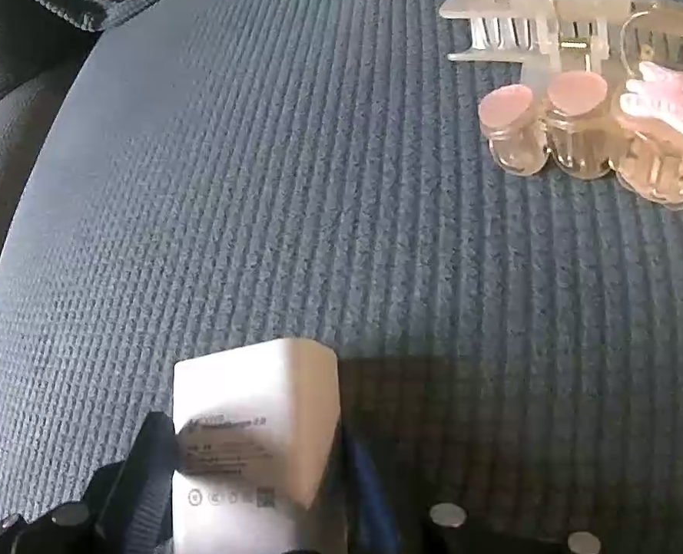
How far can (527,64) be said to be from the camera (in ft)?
0.391

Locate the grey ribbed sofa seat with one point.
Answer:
[338,235]

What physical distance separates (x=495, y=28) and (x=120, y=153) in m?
0.200

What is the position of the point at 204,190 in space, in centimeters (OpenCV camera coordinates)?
(-5.5, -3.6, 18.5)

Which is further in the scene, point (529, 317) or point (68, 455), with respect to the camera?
point (68, 455)

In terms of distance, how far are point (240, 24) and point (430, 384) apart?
218mm

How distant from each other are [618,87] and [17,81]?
1.635 ft

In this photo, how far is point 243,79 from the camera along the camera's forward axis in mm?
207

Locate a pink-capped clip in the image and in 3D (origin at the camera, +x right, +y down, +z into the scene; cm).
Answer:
(638, 143), at (7.3, -3.3, 9.5)

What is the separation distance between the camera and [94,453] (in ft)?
0.512

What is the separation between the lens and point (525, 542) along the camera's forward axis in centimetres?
7.3

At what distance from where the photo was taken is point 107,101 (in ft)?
0.901

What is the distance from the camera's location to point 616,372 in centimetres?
10.1

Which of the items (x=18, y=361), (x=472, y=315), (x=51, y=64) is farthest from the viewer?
(x=51, y=64)

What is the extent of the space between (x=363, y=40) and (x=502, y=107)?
0.313 ft

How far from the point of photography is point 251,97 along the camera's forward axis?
0.198 metres

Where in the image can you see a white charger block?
[253, 404]

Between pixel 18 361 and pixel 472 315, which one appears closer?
pixel 472 315

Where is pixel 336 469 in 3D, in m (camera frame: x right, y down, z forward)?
(0.000, 0.045, 0.105)

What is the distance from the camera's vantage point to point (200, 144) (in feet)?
0.659
